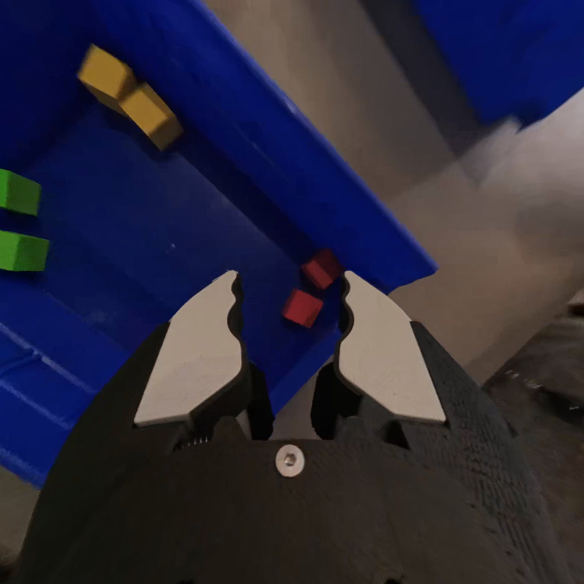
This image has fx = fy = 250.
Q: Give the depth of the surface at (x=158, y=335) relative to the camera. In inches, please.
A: Looks like 3.4 inches.
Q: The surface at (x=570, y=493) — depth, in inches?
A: Estimated at 9.0 inches.
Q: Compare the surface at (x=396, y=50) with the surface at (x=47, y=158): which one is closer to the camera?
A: It's the surface at (x=47, y=158).
